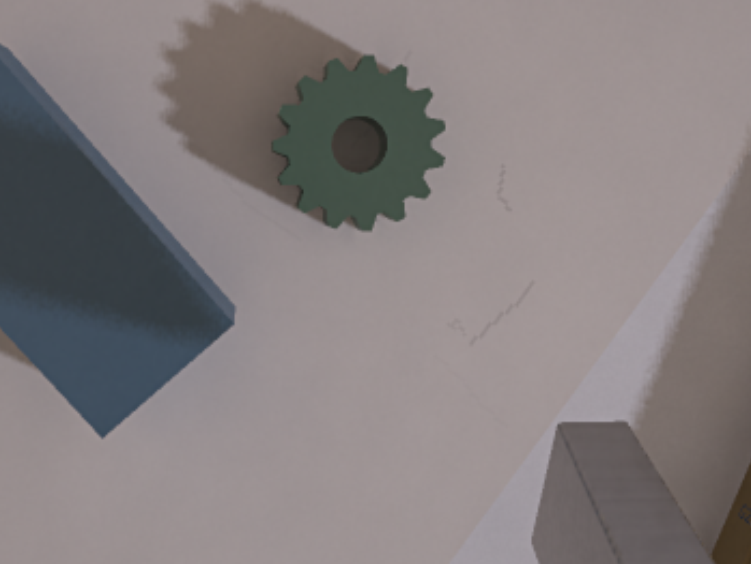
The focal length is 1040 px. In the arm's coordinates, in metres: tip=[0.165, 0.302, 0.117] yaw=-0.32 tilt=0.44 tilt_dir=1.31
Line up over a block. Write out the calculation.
Block: at (41, 231)
Spot straight below the gripper: (225, 404)
Offset right in the image ~ -0.031 m
Offset up in the image ~ 0.036 m
Image right, in the arm's axes = (cos(yaw), sin(yaw)) = (cos(-0.32), sin(-0.32)) = (0.949, -0.315)
Image up, in the arm's axes = (-sin(yaw), cos(yaw)) = (0.315, 0.949)
Move = offset right * image right + offset up * image up = -0.031 * (0.949, -0.315) + 0.036 * (0.315, 0.949) = (-0.018, 0.044) m
Goal = tip + move = (0.165, 0.302) + (-0.018, 0.044) = (0.147, 0.346) m
Distance to move = sqrt((-0.018)**2 + 0.044**2) = 0.048 m
Lined up already (within 0.02 m)? 0.048 >= 0.02, so no
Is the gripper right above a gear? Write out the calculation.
Gear: at (390, 128)
Spot straight below the gripper: (225, 404)
Offset right in the image ~ 0.031 m
Offset up in the image ~ 0.053 m
Image right, in the arm's axes = (cos(yaw), sin(yaw)) = (cos(-0.32), sin(-0.32)) = (0.949, -0.315)
Image up, in the arm's axes = (-sin(yaw), cos(yaw)) = (0.315, 0.949)
Move = offset right * image right + offset up * image up = 0.031 * (0.949, -0.315) + 0.053 * (0.315, 0.949) = (0.046, 0.041) m
Goal = tip + move = (0.165, 0.302) + (0.046, 0.041) = (0.211, 0.343) m
Distance to move = sqrt(0.046**2 + 0.041**2) = 0.062 m
Lined up (within 0.02 m)? 0.062 >= 0.02, so no
